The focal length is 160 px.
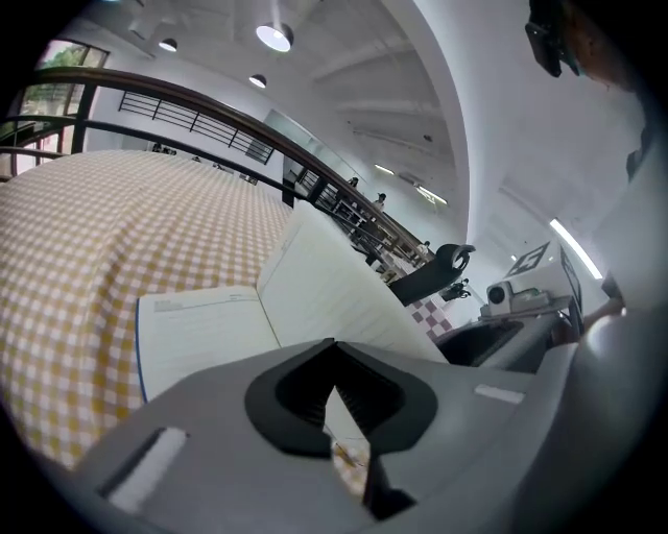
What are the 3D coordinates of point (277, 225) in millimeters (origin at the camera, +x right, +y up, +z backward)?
(-160, 108, -424)

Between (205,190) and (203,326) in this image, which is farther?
(205,190)

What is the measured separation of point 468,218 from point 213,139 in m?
8.13

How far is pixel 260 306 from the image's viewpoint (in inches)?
8.08

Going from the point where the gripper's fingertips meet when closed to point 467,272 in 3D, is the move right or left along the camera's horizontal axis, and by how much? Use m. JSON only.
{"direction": "right", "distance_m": 5.110}

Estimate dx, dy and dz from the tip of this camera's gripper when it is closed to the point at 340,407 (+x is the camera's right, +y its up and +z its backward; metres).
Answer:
(0.001, -0.128, -0.047)

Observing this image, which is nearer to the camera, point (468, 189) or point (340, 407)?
point (340, 407)

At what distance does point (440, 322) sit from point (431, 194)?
6.16m

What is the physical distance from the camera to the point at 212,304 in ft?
0.53

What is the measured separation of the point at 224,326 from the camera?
152mm

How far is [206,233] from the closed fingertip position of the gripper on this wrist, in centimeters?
28.5

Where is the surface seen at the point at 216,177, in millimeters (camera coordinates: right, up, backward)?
(-383, 282, -406)

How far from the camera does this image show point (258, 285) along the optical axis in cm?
22.6

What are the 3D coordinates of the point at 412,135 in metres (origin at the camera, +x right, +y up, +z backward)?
(2.331, 3.808, -3.570)

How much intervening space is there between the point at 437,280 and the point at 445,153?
478.8 centimetres

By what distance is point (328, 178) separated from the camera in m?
0.90

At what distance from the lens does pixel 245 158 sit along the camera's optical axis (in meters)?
5.13

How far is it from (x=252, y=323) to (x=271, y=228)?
0.28 meters

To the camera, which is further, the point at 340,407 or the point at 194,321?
the point at 340,407

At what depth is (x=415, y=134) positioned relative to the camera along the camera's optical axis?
134.99 inches

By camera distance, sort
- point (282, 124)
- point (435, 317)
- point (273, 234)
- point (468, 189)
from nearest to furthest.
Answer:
1. point (273, 234)
2. point (435, 317)
3. point (468, 189)
4. point (282, 124)

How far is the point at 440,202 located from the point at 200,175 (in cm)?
724.9

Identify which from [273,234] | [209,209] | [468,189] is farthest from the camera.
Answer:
[468,189]

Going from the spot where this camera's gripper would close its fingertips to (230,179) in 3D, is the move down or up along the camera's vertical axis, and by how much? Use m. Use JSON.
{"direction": "up", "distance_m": 0.351}

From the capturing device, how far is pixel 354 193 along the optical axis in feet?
3.51

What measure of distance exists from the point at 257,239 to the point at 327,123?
7.70 metres

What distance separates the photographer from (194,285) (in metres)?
0.16
